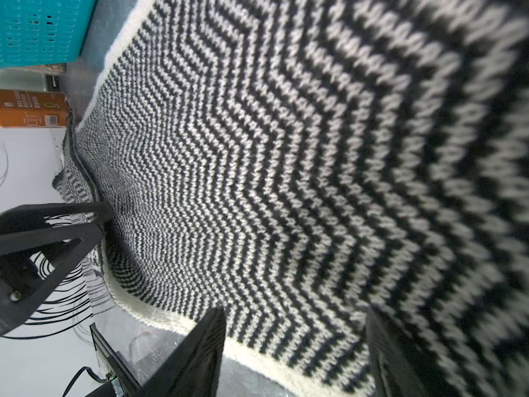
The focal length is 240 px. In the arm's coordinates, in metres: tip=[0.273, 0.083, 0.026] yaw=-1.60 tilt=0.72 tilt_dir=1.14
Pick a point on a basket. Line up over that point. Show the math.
Basket: pixel (25, 9)
Spot straight below the gripper: (320, 298)
Offset right in the image ≈ -0.291 m
Offset up in the image ≈ 0.168 m
Image right, in the arm's axes = (cos(yaw), sin(yaw)) = (cos(-1.60), sin(-1.60)) = (-0.029, -1.000)
Image up, in the arm's axes = (-sin(yaw), cos(yaw)) = (1.000, -0.029)
Move = offset right × image right + offset up × image up = -0.291 × (-0.029, -1.000) + 0.168 × (1.000, -0.029) = (0.176, 0.286) m
Target = tip + move = (0.273, 0.083) + (0.176, 0.286) = (0.449, 0.369) m
Length of the move = √(0.176² + 0.286²) = 0.336 m
Lined up before moving (within 0.02 m)? 0.336 ≥ 0.02, so no
